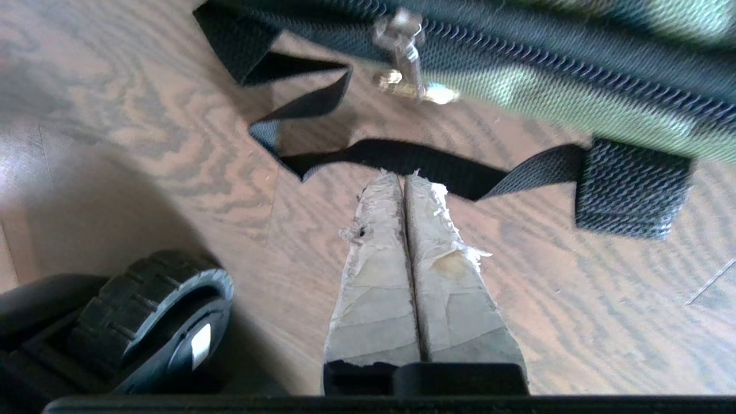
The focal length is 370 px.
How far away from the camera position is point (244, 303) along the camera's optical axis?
0.410 meters

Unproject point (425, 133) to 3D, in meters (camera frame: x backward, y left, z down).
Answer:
(-0.249, -0.038, -0.053)

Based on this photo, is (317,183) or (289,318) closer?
(317,183)

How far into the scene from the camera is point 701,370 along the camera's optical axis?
243 millimetres

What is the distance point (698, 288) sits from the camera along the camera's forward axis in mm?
224

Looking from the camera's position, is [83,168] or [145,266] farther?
[83,168]

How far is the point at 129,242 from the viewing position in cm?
44.8

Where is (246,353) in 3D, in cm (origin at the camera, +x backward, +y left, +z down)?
(-44.8, 15.0, 17.2)

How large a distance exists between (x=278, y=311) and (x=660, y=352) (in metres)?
0.329

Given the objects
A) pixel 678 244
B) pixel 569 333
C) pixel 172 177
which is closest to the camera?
pixel 678 244

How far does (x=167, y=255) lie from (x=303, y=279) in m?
0.129

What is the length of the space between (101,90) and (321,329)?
1.048 feet

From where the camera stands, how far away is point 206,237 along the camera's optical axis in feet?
1.267

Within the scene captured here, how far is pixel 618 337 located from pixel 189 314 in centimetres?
33.9

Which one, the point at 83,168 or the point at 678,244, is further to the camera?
the point at 83,168

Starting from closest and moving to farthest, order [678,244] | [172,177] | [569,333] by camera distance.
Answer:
[678,244], [569,333], [172,177]

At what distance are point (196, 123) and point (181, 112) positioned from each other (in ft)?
0.059

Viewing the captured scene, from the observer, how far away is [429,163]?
249mm

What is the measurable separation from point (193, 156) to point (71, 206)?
0.250 meters

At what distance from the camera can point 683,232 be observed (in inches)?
8.44

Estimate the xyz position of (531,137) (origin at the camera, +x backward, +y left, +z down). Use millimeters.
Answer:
(-224, -98, -45)

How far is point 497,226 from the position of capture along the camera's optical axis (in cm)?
25.7

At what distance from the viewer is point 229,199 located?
1.148ft
